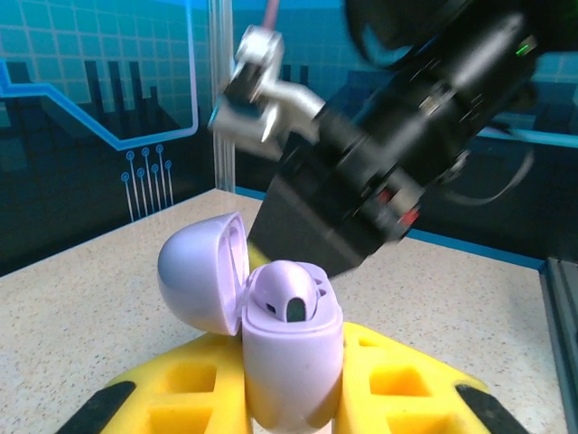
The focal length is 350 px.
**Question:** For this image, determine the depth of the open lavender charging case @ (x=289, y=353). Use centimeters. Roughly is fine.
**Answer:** 6 cm

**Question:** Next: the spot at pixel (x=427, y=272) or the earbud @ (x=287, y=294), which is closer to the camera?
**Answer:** the earbud @ (x=287, y=294)

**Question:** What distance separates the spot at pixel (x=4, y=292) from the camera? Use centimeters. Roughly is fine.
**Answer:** 48 cm

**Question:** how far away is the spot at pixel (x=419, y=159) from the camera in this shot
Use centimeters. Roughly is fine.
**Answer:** 17 cm

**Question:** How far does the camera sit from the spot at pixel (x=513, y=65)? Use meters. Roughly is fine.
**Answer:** 0.17 m

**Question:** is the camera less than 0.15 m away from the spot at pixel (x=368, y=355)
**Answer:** yes

